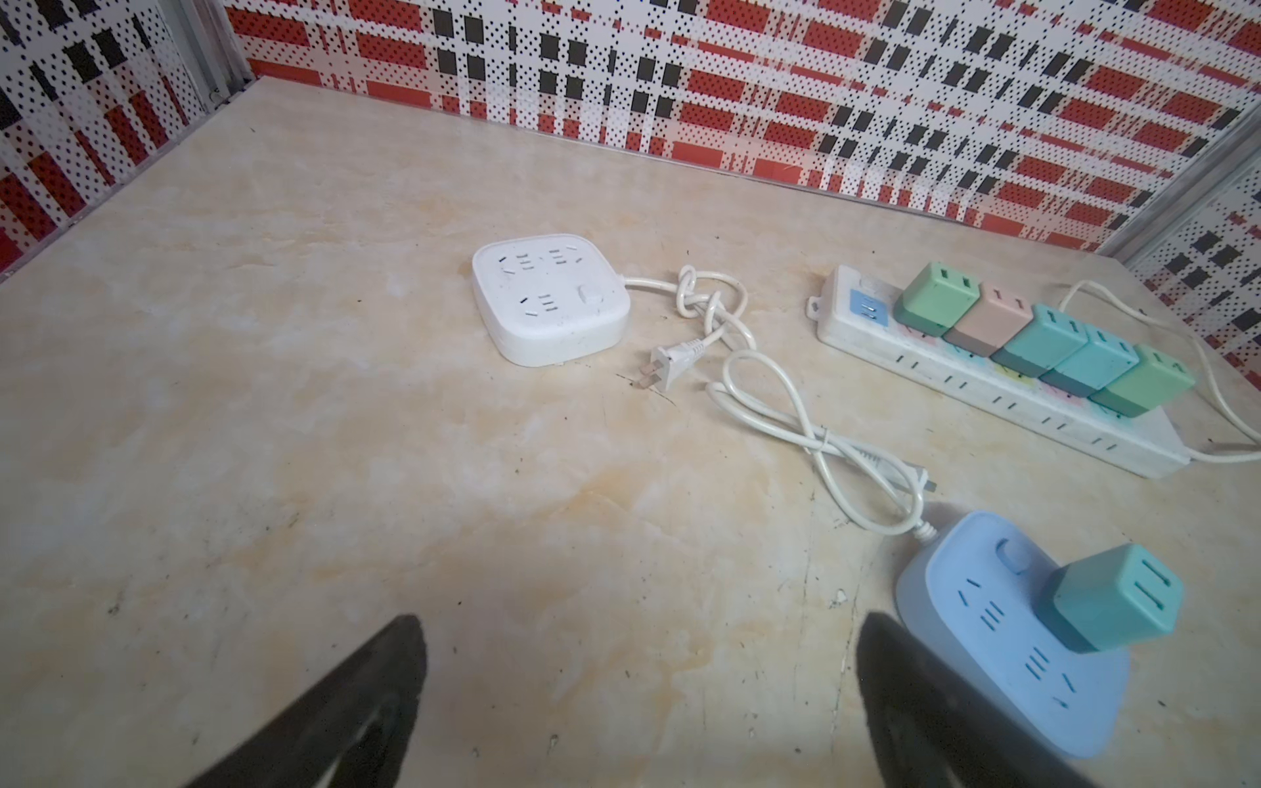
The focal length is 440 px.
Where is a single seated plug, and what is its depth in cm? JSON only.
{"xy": [1112, 608], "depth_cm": 20.8}
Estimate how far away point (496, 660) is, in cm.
20.1
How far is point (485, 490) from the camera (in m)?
0.245
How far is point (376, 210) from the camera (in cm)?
36.5
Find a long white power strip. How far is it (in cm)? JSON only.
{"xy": [989, 399], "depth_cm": 36.7}
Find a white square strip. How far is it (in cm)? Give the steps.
Position in the image: (549, 301)
Edges: (481, 312), (625, 283)
Size in pixels = sqrt((625 - 481)^2 + (312 - 283)^2) = 147 px
Actual size: about 10.4 cm
Distance from the camera = focal length * actual size / size in pixels = 440 * 10.4 / 147 = 31.1 cm
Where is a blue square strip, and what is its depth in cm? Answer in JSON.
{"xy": [1010, 675], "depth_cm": 21.7}
